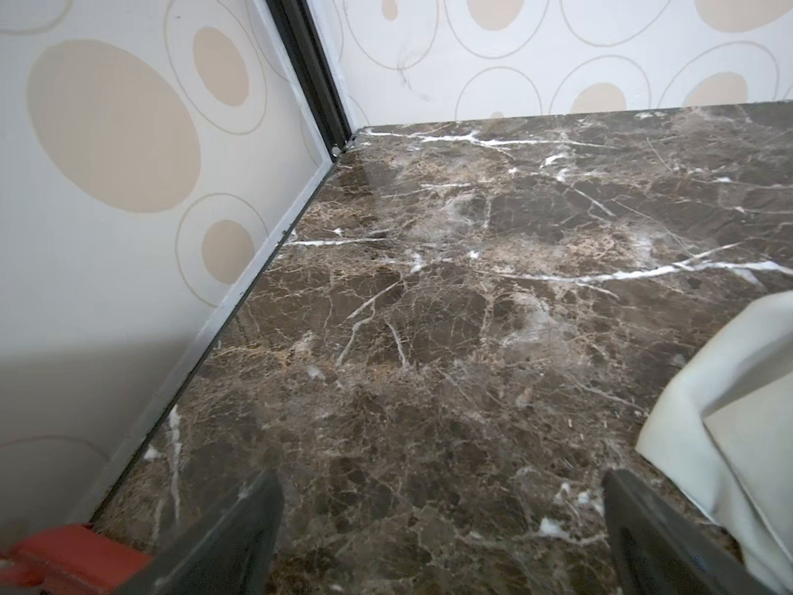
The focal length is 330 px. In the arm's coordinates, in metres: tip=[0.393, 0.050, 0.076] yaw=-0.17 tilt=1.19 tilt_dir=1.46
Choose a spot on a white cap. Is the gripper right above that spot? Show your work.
White cap: pixel (790, 411)
Where the gripper would land: (462, 527)
Gap right in the picture ≈ 0.126 m
Gap up in the picture ≈ 0.026 m
Picture right, in the arm's axes = (cos(yaw), sin(yaw)) = (cos(-0.17), sin(-0.17)) = (0.986, -0.169)
Picture up, in the arm's axes = (-sin(yaw), cos(yaw)) = (0.169, 0.986)
Move = gap right × picture right + gap up × picture up = 0.126 × (0.986, -0.169) + 0.026 × (0.169, 0.986) = (0.129, 0.004) m
Goal = tip + move = (0.393, 0.050) + (0.129, 0.004) = (0.522, 0.054) m
Length of the move = √(0.129² + 0.004²) = 0.129 m
Lined up (within 0.02 m)? 0.129 ≥ 0.02, so no
